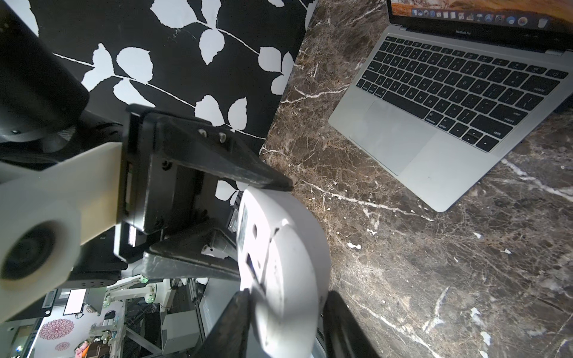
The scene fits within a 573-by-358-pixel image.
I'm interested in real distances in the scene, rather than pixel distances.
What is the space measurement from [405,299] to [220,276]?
0.31 metres

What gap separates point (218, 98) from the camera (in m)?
0.64

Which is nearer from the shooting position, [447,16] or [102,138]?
[102,138]

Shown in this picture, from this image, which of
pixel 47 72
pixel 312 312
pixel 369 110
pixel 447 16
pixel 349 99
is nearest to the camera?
pixel 312 312

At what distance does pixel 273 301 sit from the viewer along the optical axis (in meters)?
0.08

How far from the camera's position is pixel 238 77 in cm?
64.3

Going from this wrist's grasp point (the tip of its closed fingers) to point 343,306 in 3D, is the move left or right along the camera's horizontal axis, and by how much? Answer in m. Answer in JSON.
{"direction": "right", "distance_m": 0.022}

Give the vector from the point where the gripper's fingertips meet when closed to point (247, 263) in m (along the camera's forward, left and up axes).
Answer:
(0.008, 0.019, 0.012)

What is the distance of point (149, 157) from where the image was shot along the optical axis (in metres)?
0.11

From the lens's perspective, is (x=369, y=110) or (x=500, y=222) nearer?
(x=500, y=222)

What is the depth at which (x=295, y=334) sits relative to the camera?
0.244 feet

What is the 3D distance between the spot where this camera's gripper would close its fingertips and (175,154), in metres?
0.09

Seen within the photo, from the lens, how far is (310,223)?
9.2 cm

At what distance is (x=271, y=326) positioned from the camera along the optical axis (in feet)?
0.25

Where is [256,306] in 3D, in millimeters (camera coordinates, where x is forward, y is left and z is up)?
(87, 12, -50)

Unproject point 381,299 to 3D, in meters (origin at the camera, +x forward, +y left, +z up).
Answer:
(0.336, -0.163, -0.181)

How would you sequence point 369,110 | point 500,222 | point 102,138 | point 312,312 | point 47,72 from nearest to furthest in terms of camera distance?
point 312,312
point 47,72
point 102,138
point 500,222
point 369,110

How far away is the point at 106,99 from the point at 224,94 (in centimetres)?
30.0

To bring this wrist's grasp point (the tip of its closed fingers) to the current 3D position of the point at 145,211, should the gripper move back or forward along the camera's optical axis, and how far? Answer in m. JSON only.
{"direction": "forward", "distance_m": 0.025}

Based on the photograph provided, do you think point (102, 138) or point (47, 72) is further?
point (102, 138)

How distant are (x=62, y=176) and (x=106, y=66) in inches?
22.47

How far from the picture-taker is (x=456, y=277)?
10.65 inches

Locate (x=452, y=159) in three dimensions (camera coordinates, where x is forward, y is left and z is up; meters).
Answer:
(0.293, -0.247, 0.034)

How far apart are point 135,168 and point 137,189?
0.46 inches

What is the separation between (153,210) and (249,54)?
0.65m

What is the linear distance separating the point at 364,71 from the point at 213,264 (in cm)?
46.4

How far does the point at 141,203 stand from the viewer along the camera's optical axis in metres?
0.12
